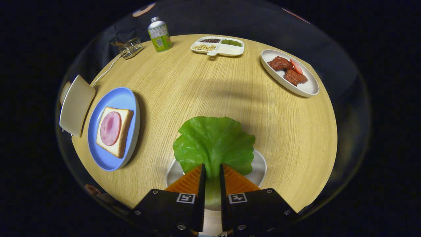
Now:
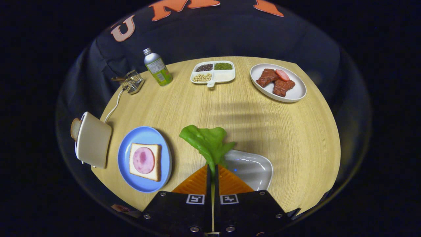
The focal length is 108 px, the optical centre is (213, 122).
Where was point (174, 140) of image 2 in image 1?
[150, 107]
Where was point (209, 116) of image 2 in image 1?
[199, 85]
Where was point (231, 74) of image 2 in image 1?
[238, 50]
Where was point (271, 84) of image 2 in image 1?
[281, 71]
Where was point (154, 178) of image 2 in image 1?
[116, 153]
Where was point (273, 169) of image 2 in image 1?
[266, 168]
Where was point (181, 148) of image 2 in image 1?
[155, 118]
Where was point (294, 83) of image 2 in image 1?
[306, 79]
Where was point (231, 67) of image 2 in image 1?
[240, 45]
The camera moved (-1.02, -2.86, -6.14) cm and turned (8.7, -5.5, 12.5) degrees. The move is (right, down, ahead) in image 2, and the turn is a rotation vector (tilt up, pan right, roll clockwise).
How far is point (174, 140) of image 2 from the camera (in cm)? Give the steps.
Same point in image 1: (150, 107)
Lens distortion: too large to triangulate
Estimated depth ≈ 25.8 cm
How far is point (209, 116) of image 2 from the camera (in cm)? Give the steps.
Same point in image 1: (199, 85)
Lens distortion: too large to triangulate
Estimated depth ≈ 27.8 cm
